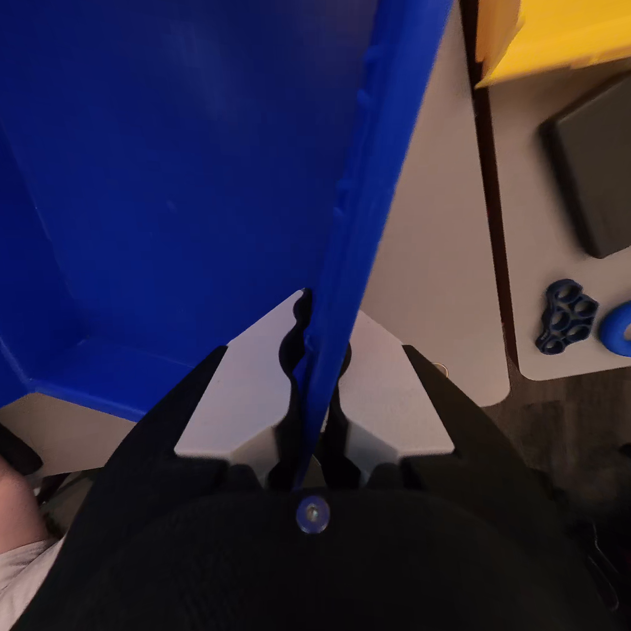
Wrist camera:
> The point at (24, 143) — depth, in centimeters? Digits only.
15.2
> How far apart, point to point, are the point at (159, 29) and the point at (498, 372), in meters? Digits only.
0.372
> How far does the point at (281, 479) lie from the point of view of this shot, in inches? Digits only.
4.5
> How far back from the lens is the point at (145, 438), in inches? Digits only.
2.6
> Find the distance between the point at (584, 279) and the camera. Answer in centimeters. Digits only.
28.0
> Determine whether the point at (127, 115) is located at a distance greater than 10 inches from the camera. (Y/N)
N
